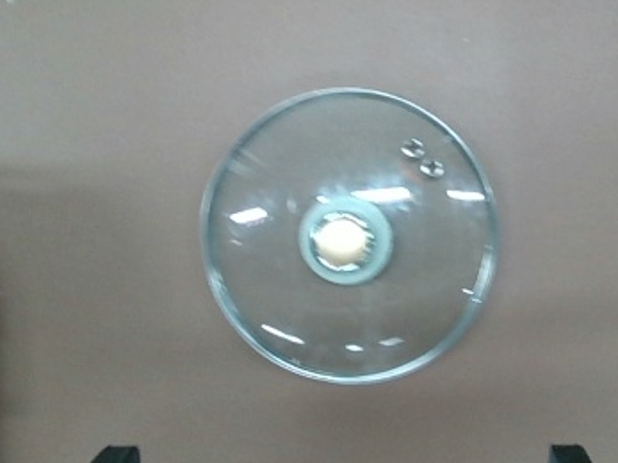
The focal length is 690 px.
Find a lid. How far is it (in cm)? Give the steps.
Pixel: (351, 209)
Edges: (203, 235), (496, 235)
Span in the image = 496 - 203 = 293 px
Actual span ≈ 23.8 cm
Depth = focal length * actual span / span in the image = 690 * 23.8 / 293 = 56.0 cm
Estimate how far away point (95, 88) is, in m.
0.57
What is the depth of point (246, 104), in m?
0.56
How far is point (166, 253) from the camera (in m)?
0.57
